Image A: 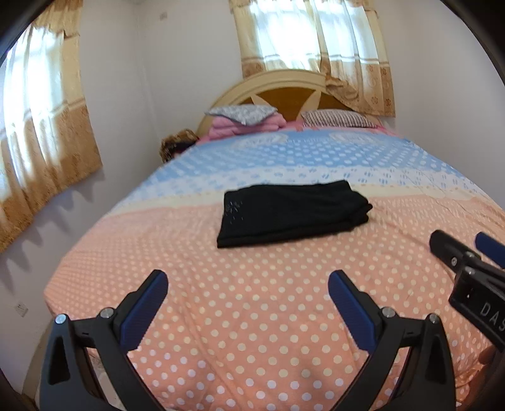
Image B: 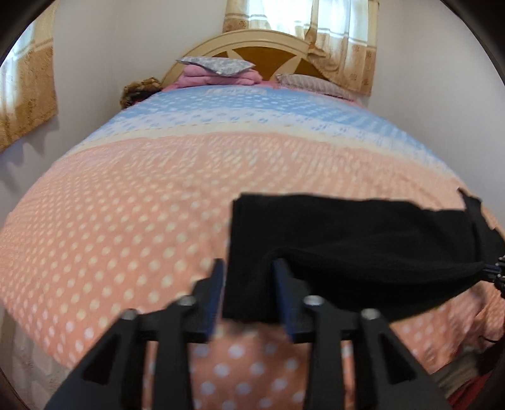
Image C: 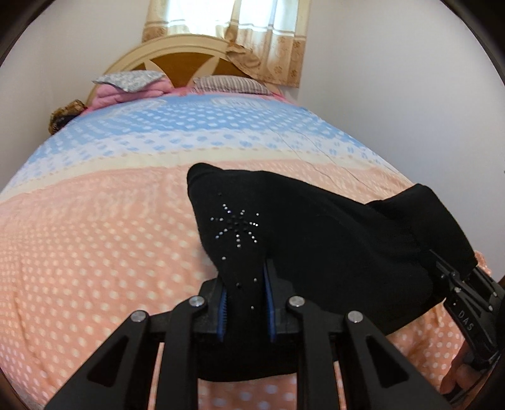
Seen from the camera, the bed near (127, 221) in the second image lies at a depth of 17.5 centimeters.
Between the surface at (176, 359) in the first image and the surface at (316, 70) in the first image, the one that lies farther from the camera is the surface at (316, 70) in the first image.
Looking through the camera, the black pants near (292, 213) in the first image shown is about 35.1 centimeters away.
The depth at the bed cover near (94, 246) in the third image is 19.5 centimeters.
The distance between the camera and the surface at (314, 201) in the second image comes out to 19.4 centimeters.
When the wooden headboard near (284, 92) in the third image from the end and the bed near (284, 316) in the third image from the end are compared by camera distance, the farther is the wooden headboard.
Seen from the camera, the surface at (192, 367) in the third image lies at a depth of 4.5 centimeters.
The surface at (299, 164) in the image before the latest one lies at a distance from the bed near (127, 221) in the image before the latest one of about 25.3 centimeters.
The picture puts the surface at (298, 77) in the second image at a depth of 122.4 centimeters.
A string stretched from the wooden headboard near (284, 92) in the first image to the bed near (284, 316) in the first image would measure 175.6 centimeters.
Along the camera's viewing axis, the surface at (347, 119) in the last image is 135.6 centimeters out.
